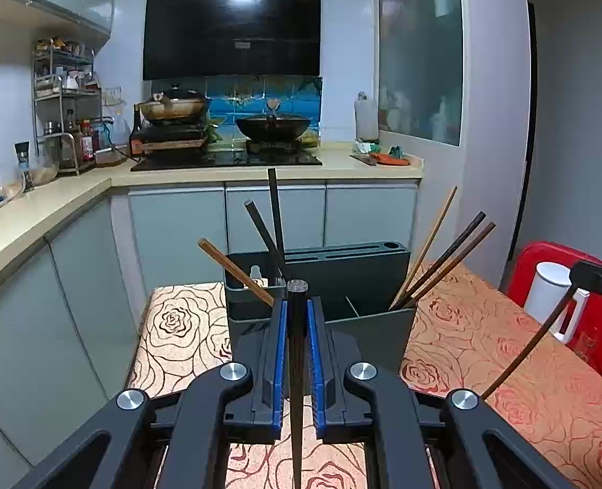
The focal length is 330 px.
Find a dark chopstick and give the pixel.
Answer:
(295, 406)

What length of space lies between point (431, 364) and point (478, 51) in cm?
94.1

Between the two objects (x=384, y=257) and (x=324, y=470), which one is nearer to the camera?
(x=324, y=470)

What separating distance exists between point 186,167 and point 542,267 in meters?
1.206

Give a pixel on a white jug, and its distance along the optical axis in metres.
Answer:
(552,295), 0.659 metres

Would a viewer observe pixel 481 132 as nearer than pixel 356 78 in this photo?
Yes

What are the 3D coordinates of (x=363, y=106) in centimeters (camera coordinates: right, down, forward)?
(32.0, -69.8, 153.8)

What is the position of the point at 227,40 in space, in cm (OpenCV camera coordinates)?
(-33.3, -93.4, 126.6)

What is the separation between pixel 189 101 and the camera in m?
1.161

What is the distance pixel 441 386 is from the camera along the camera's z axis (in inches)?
14.68

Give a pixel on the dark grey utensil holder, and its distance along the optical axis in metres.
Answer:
(368, 281), 0.370 metres

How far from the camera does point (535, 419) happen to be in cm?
29.0

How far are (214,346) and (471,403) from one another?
0.425 meters

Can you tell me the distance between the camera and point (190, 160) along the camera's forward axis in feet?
3.925

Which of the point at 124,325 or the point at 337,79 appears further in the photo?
the point at 337,79

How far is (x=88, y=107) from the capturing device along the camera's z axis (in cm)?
124.3

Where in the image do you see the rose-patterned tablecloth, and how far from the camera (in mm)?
(531, 385), 344 mm

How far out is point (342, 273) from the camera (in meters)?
0.357

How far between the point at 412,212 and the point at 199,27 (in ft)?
4.146

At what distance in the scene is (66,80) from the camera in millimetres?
959

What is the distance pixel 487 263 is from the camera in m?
1.105
